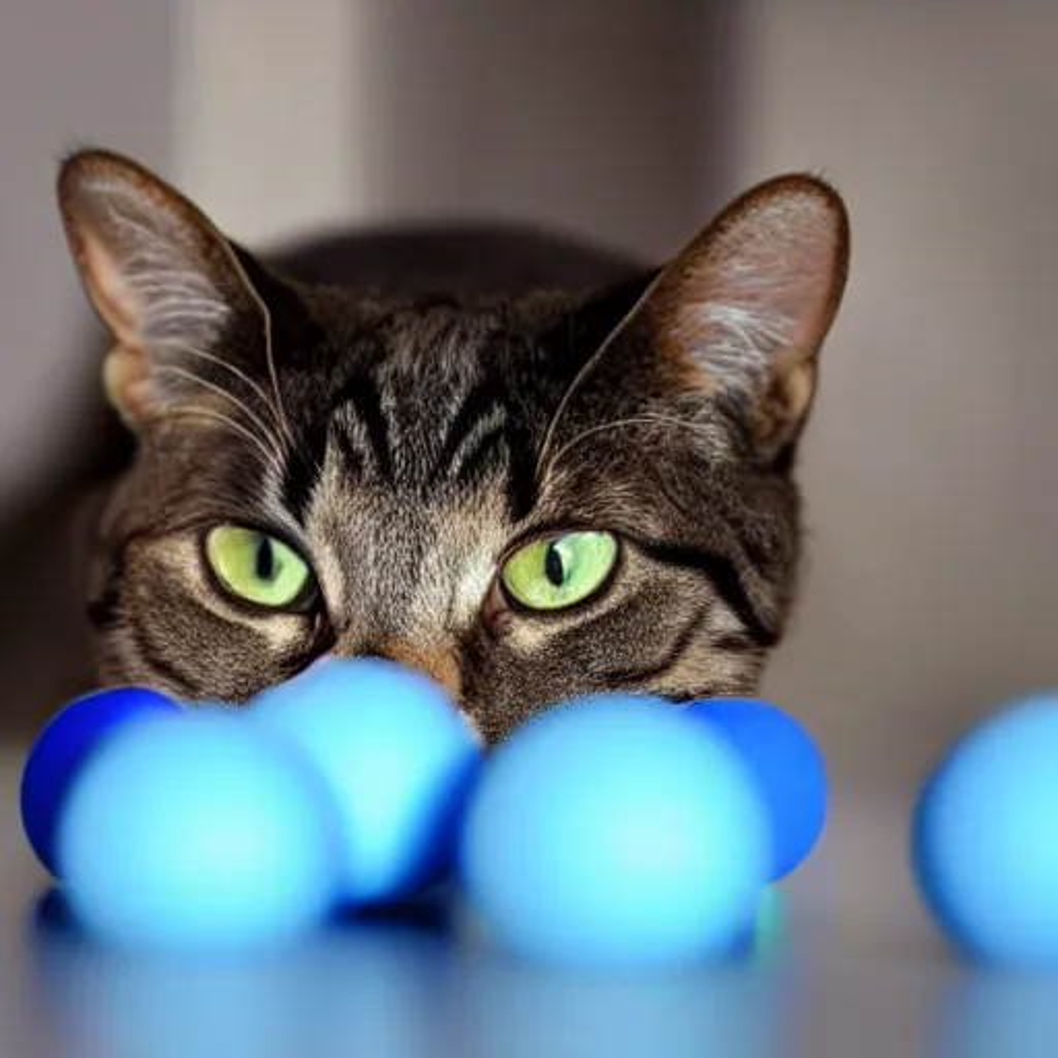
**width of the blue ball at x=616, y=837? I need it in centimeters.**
Maybe 3.8 centimeters.

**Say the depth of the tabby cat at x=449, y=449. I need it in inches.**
It's about 17.4 inches away.

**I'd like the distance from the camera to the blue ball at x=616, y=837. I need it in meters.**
Around 0.360 meters.

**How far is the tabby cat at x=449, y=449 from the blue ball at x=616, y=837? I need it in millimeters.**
I get 98 millimeters.

